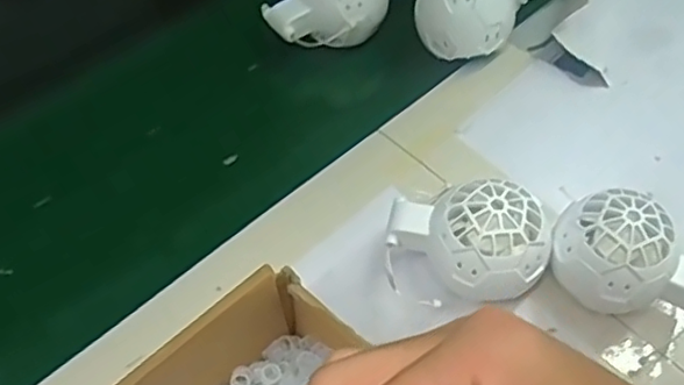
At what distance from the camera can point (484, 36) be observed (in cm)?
44.5

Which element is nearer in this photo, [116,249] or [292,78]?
[116,249]

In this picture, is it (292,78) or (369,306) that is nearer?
(369,306)

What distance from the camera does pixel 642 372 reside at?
0.346 meters

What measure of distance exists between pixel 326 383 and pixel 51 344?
222 millimetres

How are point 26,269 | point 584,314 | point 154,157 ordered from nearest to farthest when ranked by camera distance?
point 584,314 < point 26,269 < point 154,157

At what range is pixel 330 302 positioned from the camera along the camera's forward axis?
37.2cm

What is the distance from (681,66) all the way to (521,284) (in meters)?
0.221

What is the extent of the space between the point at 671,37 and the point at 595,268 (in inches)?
9.08

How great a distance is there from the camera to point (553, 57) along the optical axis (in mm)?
462

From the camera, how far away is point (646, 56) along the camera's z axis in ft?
1.520

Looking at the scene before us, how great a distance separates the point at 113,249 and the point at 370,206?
15.4cm

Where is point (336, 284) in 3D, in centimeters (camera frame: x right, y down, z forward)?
(-0.2, 5.0, 37.7)

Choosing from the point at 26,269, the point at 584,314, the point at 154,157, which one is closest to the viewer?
the point at 584,314

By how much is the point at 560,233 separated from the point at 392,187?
103 mm

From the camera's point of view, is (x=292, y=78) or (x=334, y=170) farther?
(x=292, y=78)

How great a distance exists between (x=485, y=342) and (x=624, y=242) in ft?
0.526

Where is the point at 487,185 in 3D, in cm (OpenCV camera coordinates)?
(7.3, -0.3, 34.5)

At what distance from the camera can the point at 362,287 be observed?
37.3 cm

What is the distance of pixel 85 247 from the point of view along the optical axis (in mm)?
421

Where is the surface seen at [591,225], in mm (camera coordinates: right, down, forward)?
(124, 16, 337)

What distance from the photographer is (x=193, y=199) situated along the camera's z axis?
1.486 feet

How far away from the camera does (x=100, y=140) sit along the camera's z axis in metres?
0.515
